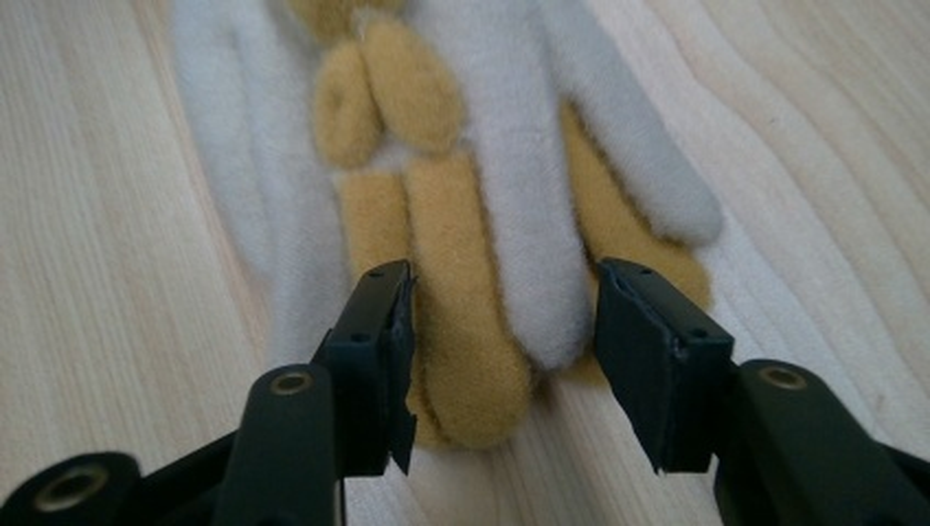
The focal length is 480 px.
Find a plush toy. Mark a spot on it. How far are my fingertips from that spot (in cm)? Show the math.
Where the fingertips would meet: at (501, 299), depth ≈ 11.2 cm
Plush toy: at (431, 132), depth ≈ 10.8 cm
Ahead = object depth − fingertip depth = 10.8 − 11.2 = -0.4 cm
Right of the fingertips ≈ -1.6 cm
Down from the fingertips ≈ -3.8 cm
Straight-line distance = √(ahead² + right² + down²) = √((-0.4)² + (-1.6)² + (-3.8)²) = 4.1 cm
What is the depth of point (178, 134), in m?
0.141
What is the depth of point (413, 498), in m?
0.117
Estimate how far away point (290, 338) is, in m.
0.105
